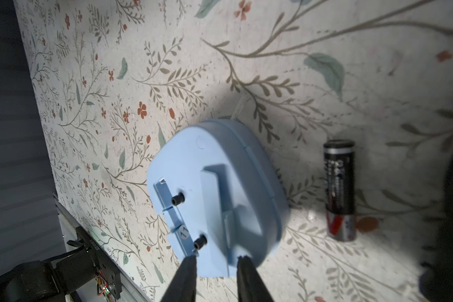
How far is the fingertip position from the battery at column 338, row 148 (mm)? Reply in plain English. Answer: The distance separating the battery at column 338, row 148 from the fingertips is 80 mm.
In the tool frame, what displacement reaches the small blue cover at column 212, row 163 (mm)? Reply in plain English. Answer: In the end effector's own frame, reaching the small blue cover at column 212, row 163 takes a move of 4 mm left, 41 mm up and 28 mm forward.
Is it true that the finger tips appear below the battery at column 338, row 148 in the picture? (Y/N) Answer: Y.
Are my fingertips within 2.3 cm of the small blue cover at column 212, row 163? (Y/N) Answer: N
